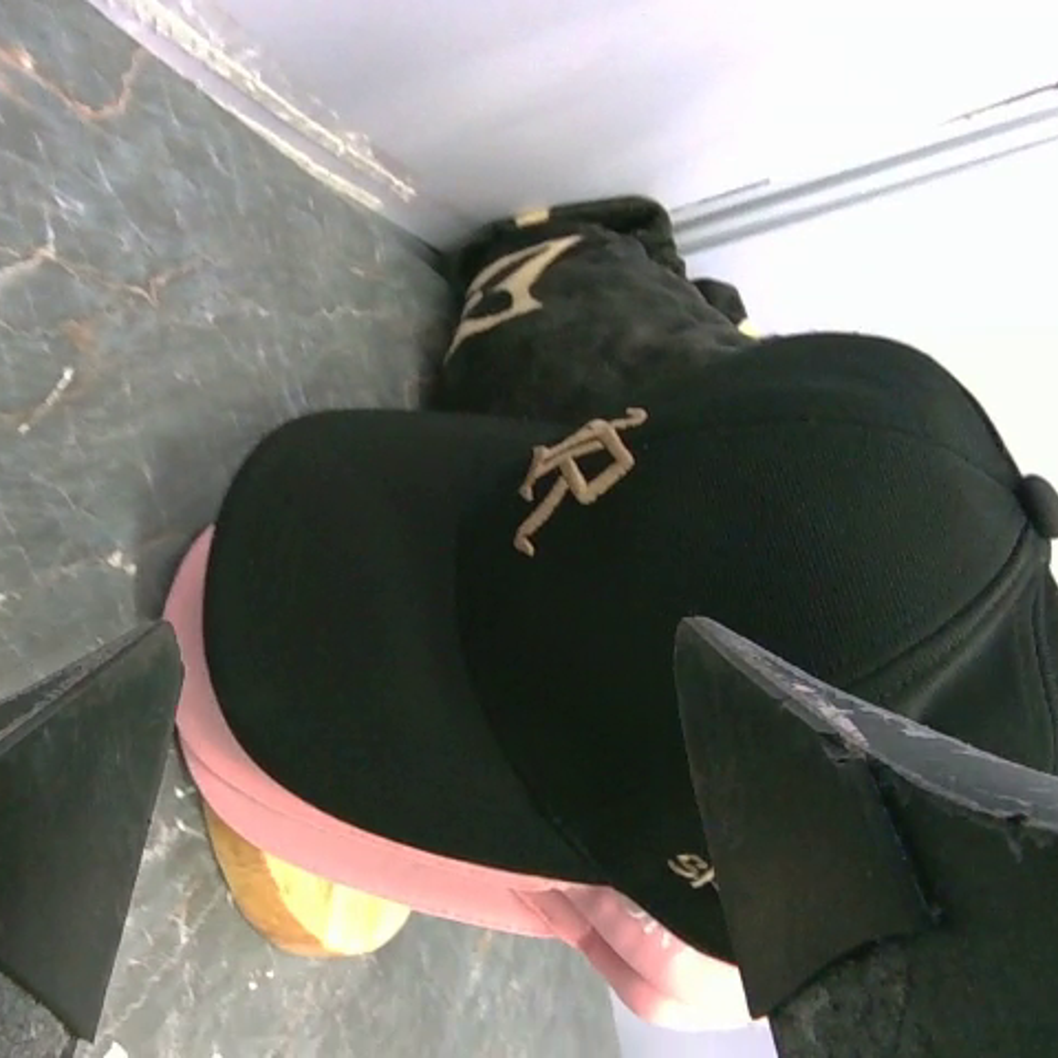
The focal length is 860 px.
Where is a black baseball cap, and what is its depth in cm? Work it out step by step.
Position in the image: (448, 596)
Edge pixels: (608, 420), (694, 946)
Size in pixels = √((694 − 608)² + (946 − 420)²) = 533 px
True size ≈ 14.0 cm
Distance from the camera = focal length × true size / size in pixels = 860 × 14.0 / 533 = 22.6 cm
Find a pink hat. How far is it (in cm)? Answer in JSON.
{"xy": [673, 986], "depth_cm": 23.2}
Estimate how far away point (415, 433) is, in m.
0.29
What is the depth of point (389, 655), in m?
0.25
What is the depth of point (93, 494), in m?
0.27
